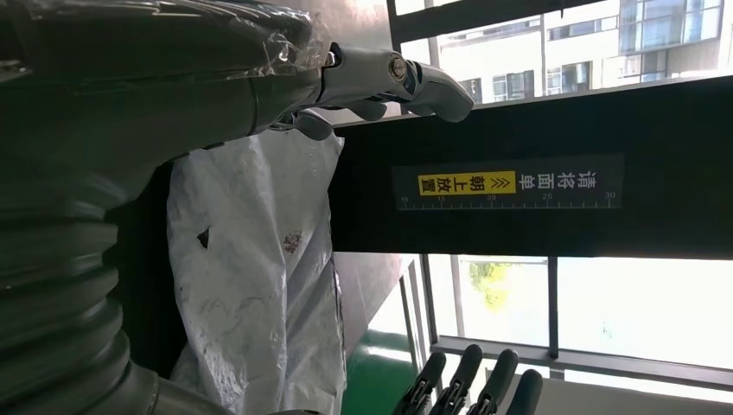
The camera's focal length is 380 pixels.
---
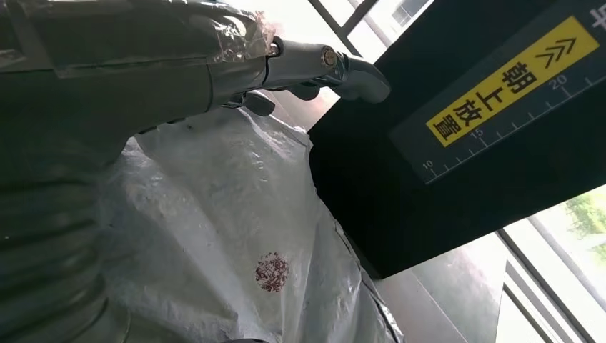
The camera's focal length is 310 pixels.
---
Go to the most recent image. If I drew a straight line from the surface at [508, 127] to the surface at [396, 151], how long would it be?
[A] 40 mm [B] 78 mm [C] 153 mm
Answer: [B] 78 mm
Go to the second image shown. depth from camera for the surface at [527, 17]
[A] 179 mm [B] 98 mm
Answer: [A] 179 mm
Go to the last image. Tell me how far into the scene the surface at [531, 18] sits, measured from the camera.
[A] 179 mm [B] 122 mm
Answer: [A] 179 mm
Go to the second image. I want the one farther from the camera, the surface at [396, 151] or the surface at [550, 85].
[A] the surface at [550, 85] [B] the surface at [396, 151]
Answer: [B] the surface at [396, 151]
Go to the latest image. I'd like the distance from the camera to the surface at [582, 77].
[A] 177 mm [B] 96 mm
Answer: [A] 177 mm
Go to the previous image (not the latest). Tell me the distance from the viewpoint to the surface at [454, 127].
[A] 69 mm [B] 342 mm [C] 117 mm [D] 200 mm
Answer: [B] 342 mm
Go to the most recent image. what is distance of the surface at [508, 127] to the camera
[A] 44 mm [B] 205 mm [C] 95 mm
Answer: [B] 205 mm
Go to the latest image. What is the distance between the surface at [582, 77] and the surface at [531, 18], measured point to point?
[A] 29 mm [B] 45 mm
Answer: [B] 45 mm
